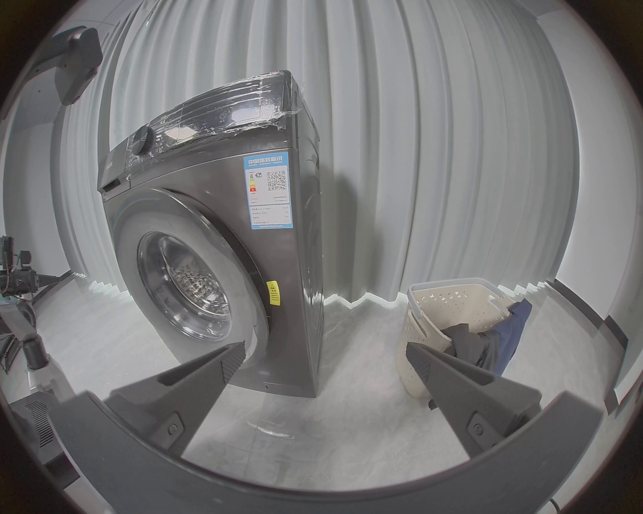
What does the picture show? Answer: A fisheye view past two gripper jaws shows a dark grey front-loading washing machine and a light-coloured laundry basket with clothes in it, in front of a pale curtain.
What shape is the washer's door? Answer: The washer's door is round.
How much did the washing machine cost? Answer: Can't tell from the photo.
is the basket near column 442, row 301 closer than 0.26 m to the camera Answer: no
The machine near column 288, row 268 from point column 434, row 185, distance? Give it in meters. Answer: 0.801
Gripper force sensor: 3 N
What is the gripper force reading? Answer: The gripper force reading is 3 N.
